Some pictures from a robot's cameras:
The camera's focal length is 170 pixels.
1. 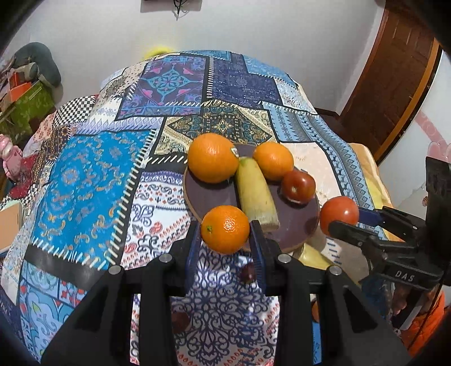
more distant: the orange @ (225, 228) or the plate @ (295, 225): The plate
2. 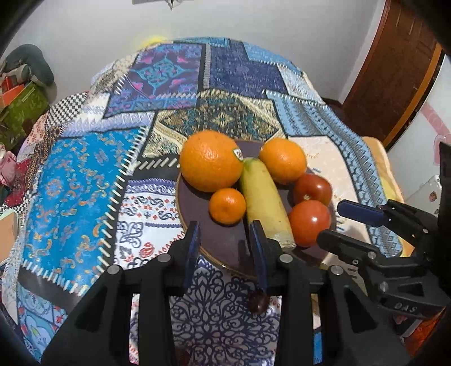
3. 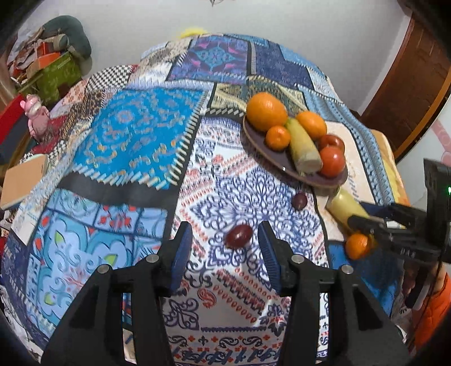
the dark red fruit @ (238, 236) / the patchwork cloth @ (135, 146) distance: 17.0 centimeters
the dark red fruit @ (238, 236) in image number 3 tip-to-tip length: 2.9 centimeters
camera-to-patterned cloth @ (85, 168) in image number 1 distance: 21.3 centimeters
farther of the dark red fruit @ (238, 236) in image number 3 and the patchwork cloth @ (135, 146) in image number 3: The patchwork cloth
